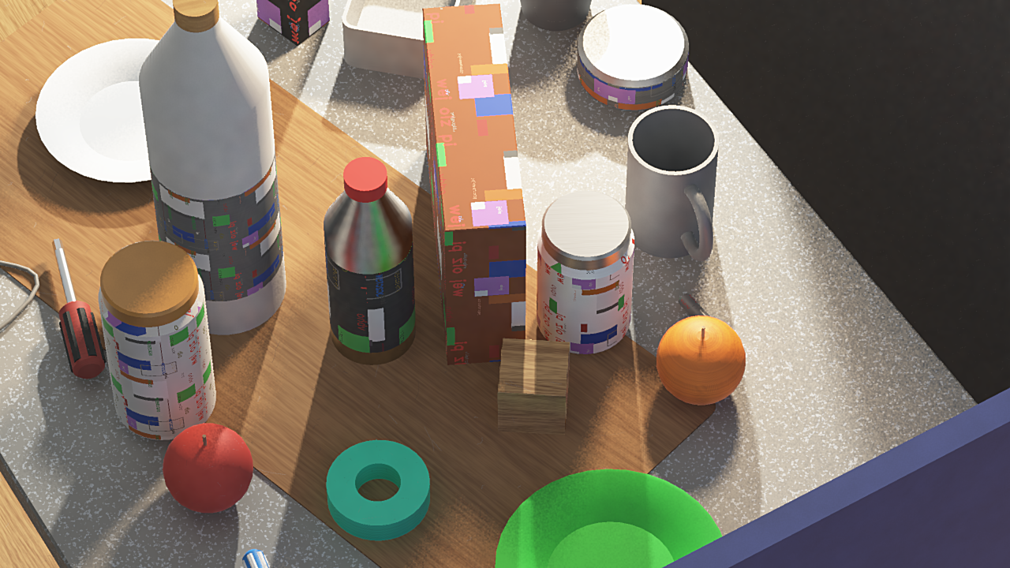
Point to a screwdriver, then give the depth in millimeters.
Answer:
(78,326), 2427 millimeters

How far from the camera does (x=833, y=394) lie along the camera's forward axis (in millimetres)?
2423

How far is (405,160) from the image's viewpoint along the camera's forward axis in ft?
8.382

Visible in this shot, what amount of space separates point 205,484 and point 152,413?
0.077 meters

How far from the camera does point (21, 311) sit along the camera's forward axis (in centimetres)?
246.4

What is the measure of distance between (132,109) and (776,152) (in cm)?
61.9

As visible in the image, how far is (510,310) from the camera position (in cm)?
239.0

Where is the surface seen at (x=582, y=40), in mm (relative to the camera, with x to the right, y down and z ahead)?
(59, -186, 2582)

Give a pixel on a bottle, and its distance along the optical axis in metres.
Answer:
(215, 163), 2.299 metres

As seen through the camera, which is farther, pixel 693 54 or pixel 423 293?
pixel 693 54

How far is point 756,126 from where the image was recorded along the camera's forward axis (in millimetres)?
2931

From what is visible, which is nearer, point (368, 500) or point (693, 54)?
point (368, 500)

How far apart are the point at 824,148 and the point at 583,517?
1.941 feet

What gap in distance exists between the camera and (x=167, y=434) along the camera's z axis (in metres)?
2.383

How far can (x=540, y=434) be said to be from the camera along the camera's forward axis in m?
2.399

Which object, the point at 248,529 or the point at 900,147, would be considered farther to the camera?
the point at 900,147

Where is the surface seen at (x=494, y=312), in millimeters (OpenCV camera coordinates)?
(-8, 20, 2390)

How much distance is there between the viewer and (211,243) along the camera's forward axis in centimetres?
236.7

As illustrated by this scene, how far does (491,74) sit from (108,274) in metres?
0.312
